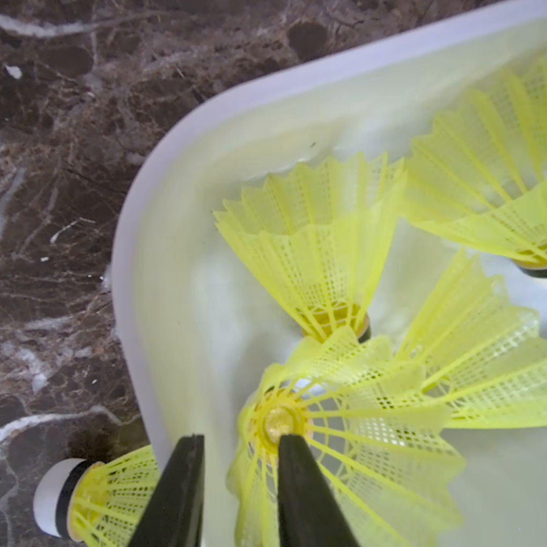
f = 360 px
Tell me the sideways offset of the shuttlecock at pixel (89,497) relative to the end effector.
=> Left by 58 mm
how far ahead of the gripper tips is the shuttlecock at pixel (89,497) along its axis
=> 21 mm
